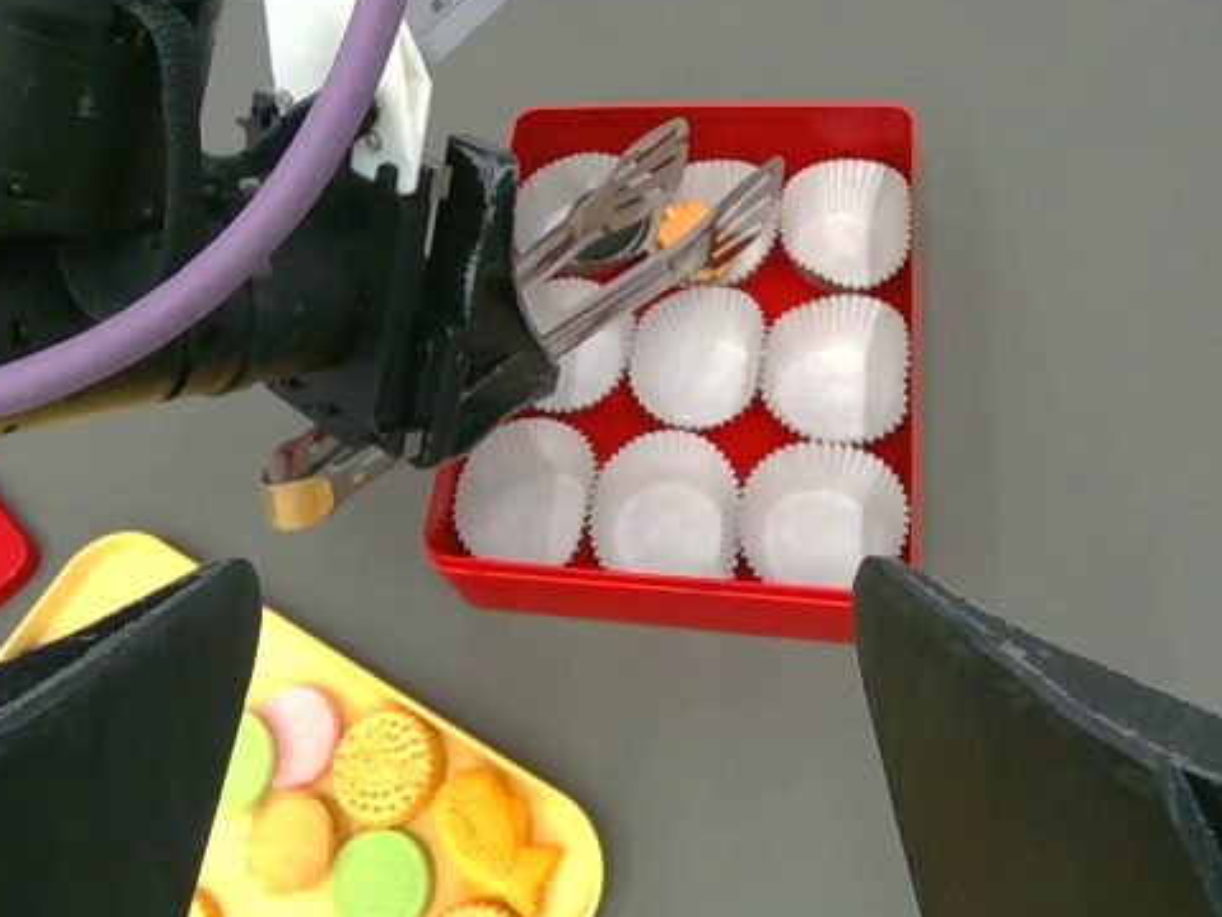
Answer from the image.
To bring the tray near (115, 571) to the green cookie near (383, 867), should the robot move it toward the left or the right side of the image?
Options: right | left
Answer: right
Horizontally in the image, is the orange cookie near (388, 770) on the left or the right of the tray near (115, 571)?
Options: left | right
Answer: right
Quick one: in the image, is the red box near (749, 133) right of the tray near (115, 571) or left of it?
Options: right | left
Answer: right
